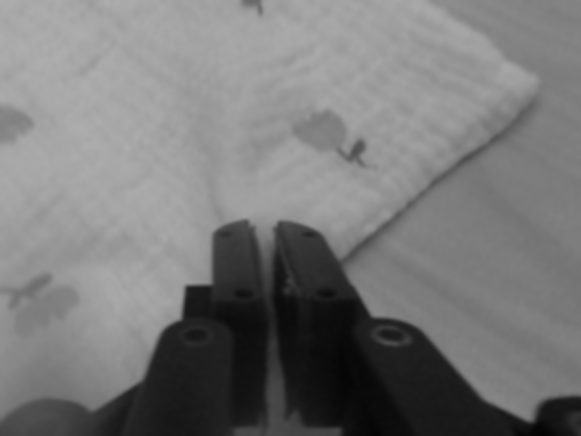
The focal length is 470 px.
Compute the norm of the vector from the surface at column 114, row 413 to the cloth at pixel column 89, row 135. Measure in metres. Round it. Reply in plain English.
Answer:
Straight-line distance, the surface at column 114, row 413 to the cloth at pixel column 89, row 135: 0.11 metres.
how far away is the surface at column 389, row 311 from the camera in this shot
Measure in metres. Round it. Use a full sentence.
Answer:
From the viewpoint of this photo, the surface at column 389, row 311 is 0.12 metres away.
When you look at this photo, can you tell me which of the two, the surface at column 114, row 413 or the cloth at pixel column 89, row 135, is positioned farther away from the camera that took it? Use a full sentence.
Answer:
Comparing the surface at column 114, row 413 with the cloth at pixel column 89, row 135, the object at greater depth is the cloth at pixel column 89, row 135.
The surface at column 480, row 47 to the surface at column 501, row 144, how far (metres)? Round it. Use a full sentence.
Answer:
Measured in 3D, the distance from the surface at column 480, row 47 to the surface at column 501, row 144 is 0.04 metres.
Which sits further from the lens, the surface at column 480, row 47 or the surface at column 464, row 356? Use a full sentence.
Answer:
Of the surface at column 464, row 356 and the surface at column 480, row 47, the more remote from the camera is the surface at column 480, row 47.
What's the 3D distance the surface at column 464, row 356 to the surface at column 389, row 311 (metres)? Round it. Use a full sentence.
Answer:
Between the surface at column 464, row 356 and the surface at column 389, row 311, the distance is 0.02 metres.
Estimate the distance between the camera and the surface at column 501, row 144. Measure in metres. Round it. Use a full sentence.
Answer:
The distance between the lens and the surface at column 501, row 144 is 0.14 metres.
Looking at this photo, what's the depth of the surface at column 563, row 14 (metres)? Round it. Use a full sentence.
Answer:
From the viewpoint of this photo, the surface at column 563, row 14 is 0.16 metres away.
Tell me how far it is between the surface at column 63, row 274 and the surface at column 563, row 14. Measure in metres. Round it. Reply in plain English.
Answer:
Straight-line distance, the surface at column 63, row 274 to the surface at column 563, row 14: 0.16 metres.
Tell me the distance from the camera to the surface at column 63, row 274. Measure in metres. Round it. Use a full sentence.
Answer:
From the lens, the surface at column 63, row 274 is about 0.11 metres away.
